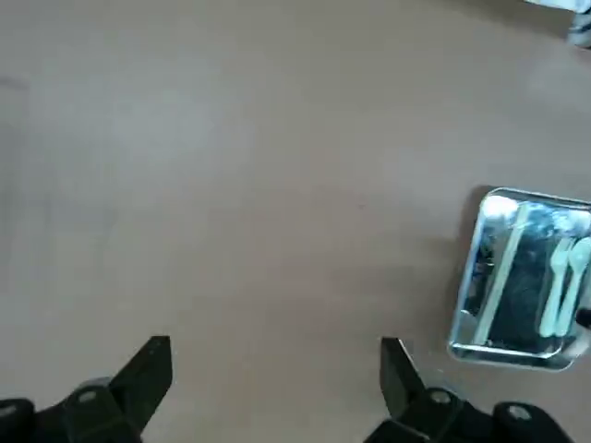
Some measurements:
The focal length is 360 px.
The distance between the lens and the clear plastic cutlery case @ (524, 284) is 0.54 meters.
